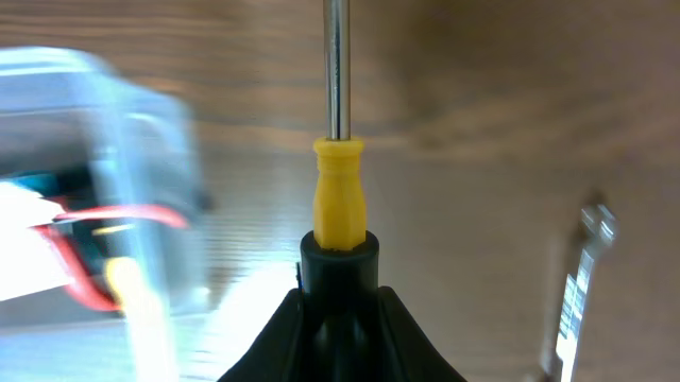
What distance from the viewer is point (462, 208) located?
0.240m

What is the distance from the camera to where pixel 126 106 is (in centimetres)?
23.3

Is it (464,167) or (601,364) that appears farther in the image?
(601,364)

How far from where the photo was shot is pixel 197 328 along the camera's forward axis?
0.260 meters

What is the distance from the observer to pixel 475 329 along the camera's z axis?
255 millimetres

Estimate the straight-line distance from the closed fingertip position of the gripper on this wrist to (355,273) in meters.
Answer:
0.025

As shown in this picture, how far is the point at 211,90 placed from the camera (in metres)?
0.231

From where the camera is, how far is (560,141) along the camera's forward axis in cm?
23.1

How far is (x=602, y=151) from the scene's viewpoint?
23.1 centimetres

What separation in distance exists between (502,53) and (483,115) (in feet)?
0.133

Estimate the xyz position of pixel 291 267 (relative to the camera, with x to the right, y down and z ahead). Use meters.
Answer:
(-0.033, 0.057, 0.251)

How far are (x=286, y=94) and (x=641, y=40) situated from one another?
232mm

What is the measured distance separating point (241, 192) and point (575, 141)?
0.757 ft

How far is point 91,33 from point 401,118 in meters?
0.213

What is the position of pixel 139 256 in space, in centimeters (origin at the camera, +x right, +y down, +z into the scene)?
(-13.2, 4.5, 22.9)

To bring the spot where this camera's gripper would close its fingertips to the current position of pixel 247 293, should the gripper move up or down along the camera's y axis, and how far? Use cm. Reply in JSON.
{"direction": "down", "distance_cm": 4.2}

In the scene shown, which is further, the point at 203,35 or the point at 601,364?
the point at 601,364

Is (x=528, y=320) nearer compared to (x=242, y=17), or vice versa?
(x=242, y=17)

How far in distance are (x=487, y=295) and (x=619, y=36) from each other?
193mm

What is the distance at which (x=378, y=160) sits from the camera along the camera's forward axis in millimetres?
236

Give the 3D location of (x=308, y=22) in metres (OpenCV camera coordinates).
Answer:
(-0.018, -0.108, 0.223)

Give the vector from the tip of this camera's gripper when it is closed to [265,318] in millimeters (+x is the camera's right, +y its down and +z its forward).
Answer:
(-54, 62, 163)

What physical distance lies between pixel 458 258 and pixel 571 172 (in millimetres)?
96

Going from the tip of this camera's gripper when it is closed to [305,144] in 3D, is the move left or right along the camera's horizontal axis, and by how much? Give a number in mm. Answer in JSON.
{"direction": "left", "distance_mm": 21}

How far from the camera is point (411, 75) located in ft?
0.743
